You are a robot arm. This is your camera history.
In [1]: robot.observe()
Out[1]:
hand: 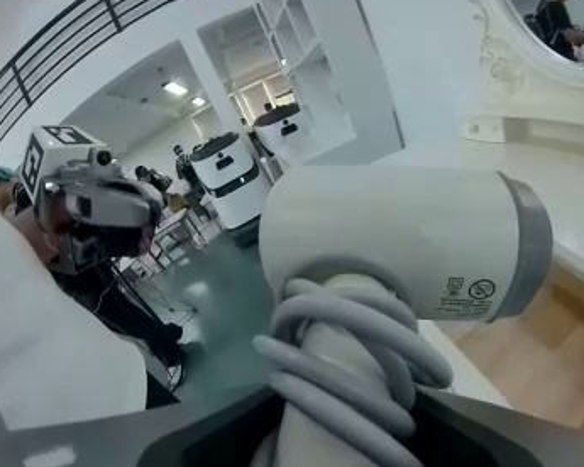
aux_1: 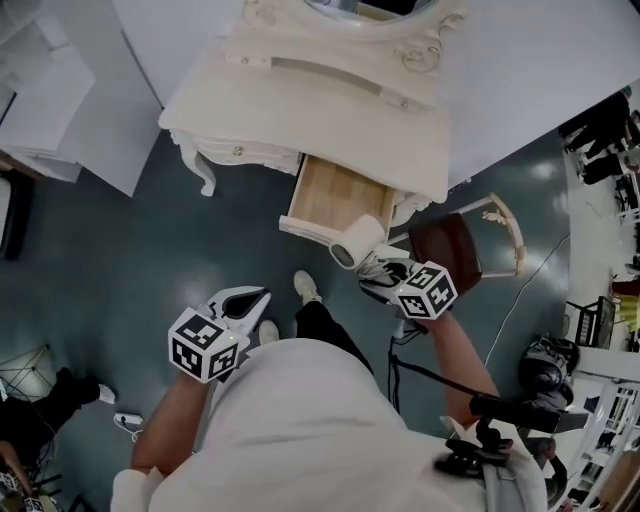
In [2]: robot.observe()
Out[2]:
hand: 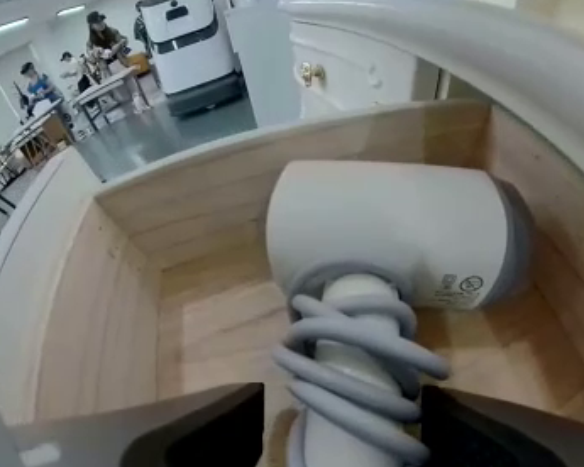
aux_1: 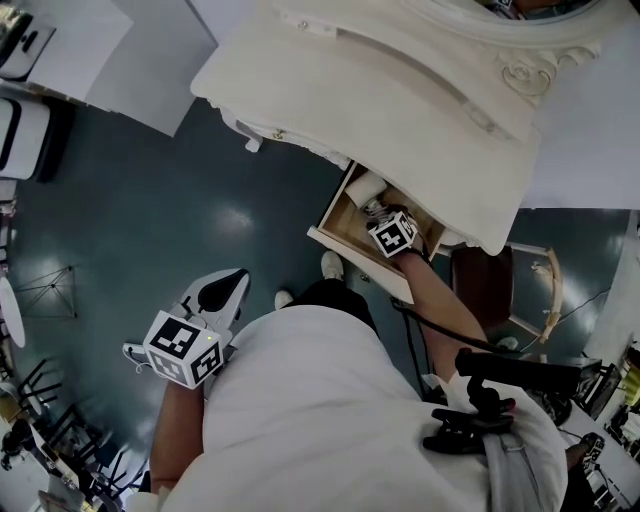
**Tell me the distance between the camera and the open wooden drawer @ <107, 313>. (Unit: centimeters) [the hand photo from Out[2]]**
12 centimeters

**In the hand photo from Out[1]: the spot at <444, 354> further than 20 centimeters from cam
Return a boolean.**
True

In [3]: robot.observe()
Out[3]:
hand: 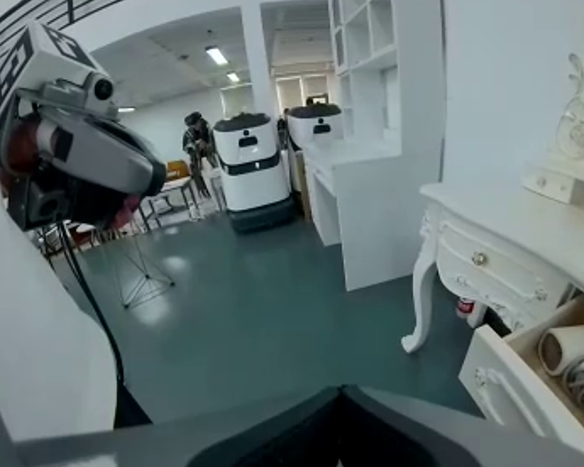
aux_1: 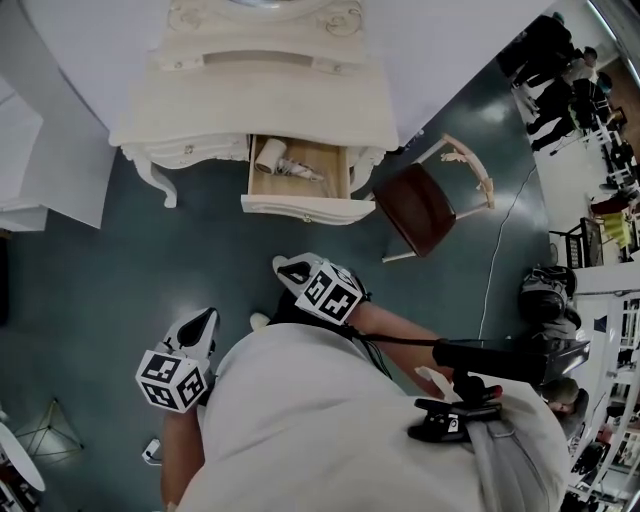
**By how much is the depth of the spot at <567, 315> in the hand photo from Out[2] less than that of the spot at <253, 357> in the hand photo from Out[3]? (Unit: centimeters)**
111 centimeters

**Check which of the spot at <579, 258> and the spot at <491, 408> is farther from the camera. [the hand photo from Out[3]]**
The spot at <579, 258>

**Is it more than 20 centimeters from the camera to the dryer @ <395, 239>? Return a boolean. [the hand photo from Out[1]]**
False

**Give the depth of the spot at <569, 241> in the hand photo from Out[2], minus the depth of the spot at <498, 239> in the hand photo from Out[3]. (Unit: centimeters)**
-34 centimeters

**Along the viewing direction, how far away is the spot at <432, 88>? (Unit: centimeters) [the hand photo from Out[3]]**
107 centimeters

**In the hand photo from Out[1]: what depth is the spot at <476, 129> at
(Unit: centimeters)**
60 centimeters

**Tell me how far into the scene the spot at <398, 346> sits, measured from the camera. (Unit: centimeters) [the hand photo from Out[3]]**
107 centimeters

